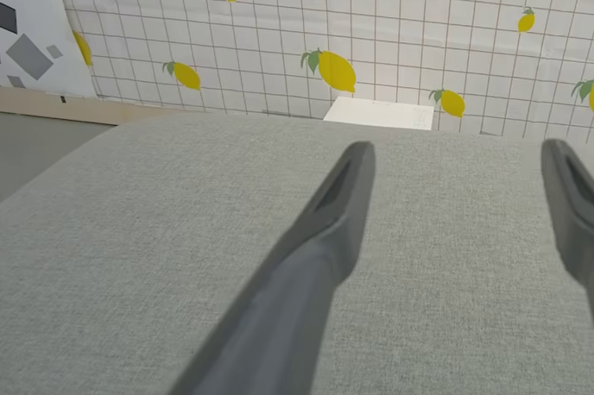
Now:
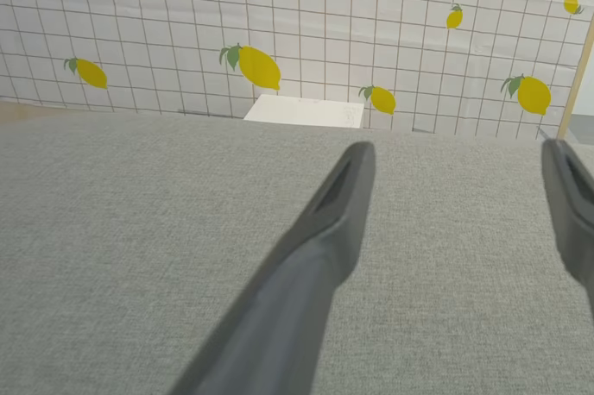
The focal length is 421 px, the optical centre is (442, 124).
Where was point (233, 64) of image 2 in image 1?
[313, 68]
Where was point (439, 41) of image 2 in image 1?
[510, 45]
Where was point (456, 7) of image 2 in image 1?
[528, 10]
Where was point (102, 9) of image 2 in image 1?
[197, 17]
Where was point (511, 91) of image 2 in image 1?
[582, 95]
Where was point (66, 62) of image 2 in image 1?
[164, 65]
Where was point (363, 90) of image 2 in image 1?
[433, 93]
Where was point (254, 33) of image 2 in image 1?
[333, 38]
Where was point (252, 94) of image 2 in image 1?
[329, 96]
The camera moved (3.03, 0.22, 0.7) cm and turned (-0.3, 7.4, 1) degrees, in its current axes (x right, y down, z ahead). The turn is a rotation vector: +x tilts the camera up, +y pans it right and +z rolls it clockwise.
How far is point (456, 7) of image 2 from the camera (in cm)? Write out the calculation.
In image 1: (528, 10)
Lens distortion: small
With the camera's turn undone = (528, 10) rotated by (0.3, -7.4, -1) degrees = (471, 9)
Parallax in x = 471 - 456 = 15 px
Pixels from centre = 471 - 442 = 29 px
Depth = (focal length * move right - pixels from centre * move ahead) / parallax = (421 * 3.03 - 29 * 0.7) / 15 = (1275.63 - 20.3) / 15 = 1255.33 / 15 = 83.7 cm
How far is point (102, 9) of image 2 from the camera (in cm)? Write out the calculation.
In image 1: (197, 17)
Lens distortion: too large to triangulate
Estimated depth ≈ 79.6 cm
